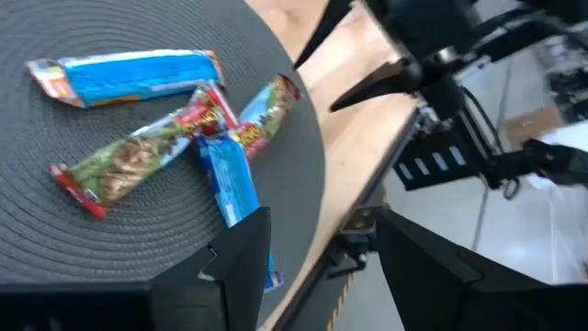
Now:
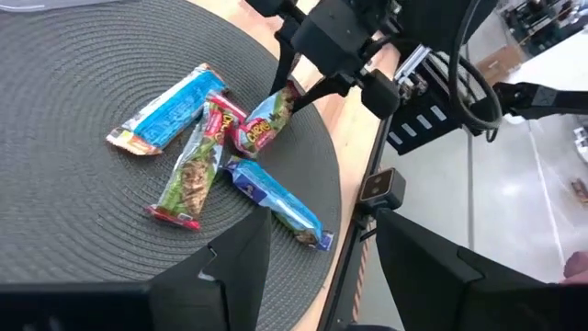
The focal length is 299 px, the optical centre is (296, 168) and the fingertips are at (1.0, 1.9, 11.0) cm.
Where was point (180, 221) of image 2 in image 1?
[82, 198]
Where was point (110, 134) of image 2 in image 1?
[35, 62]
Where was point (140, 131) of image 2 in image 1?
[73, 72]
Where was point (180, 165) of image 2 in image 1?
[125, 139]
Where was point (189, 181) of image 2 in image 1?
[123, 159]
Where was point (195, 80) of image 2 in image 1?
[184, 56]
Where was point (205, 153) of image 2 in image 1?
[162, 137]
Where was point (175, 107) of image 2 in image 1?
[139, 68]
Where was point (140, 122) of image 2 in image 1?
[80, 64]
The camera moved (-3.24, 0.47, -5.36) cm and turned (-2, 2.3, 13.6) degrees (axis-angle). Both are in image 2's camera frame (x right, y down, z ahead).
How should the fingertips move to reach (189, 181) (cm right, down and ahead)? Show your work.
Same point in image 1: (123, 159)
Lens distortion: small
With the camera's turn undone = (123, 159) rotated by (2, -2.3, -13.6) degrees = (108, 192)
Shift in x = 108 - 189 = -81 px
Pixels from centre = 108 - 296 = -188 px
Depth = (focal length * move right - pixels from centre * move ahead) / shift = (299 * (-3.24) - (-188) * (-5.36)) / (-81) = (-968.76 - 1007.68) / (-81) = -1976.44 / (-81) = 24.4 cm
Right of the camera = (x - centre x) * depth / focal length = (189 - 296) * 24.4 / 299 = -8.7 cm
Down from the camera = (y - centre y) * depth / focal length = (181 - 168) * 24.4 / 299 = 1.1 cm
From the fingertips = (right, down, depth) - fingertips = (-8.7, 1.1, 24.4) - (1.0, 1.9, 11.0) = (-9.7, -0.8, 13.4) cm
If I closed now, would that point be between the fingertips? no
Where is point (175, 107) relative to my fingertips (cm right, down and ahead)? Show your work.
Same point in image 1: (139, 68)
Lens distortion: small
With the camera's turn undone = (139, 68) rotated by (2, -2.3, -13.6) degrees = (100, 97)
Shift in x = 100 - 175 = -75 px
Pixels from centre = 100 - 296 = -196 px
Depth = (focal length * move right - pixels from centre * move ahead) / shift = (299 * (-3.24) - (-196) * (-5.36)) / (-75) = (-968.76 - 1050.56) / (-75) = -2019.32 / (-75) = 26.9 cm
Right of the camera = (x - centre x) * depth / focal length = (175 - 296) * 26.9 / 299 = -10.9 cm
Down from the camera = (y - centre y) * depth / focal length = (107 - 168) * 26.9 / 299 = -5.5 cm
From the fingertips = (right, down, depth) - fingertips = (-10.9, -5.5, 26.9) - (1.0, 1.9, 11.0) = (-11.9, -7.4, 15.9) cm
If I closed now, would that point be between the fingertips? no
